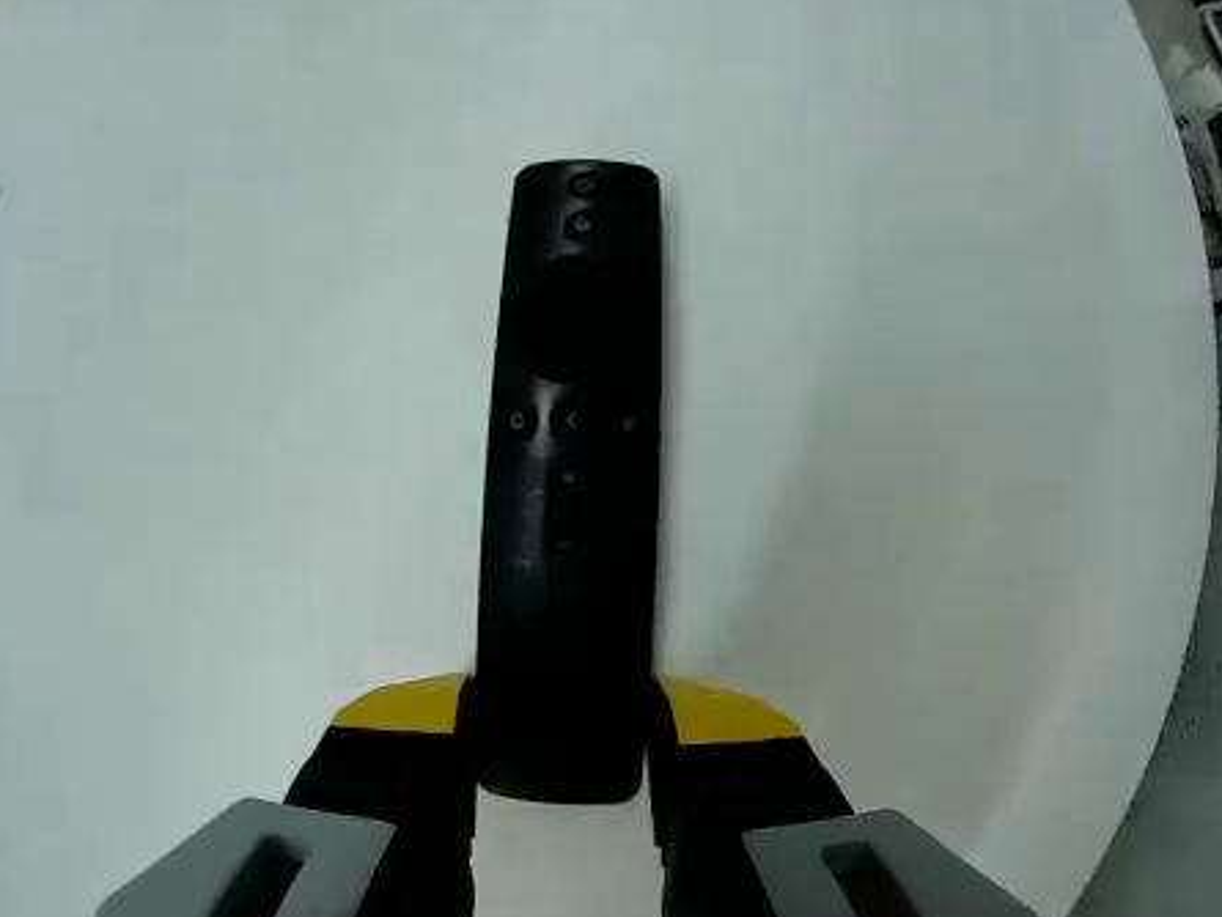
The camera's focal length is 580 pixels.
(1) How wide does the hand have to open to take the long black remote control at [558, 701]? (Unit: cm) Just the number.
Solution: 3.4
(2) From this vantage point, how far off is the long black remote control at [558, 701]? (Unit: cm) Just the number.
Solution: 10.3
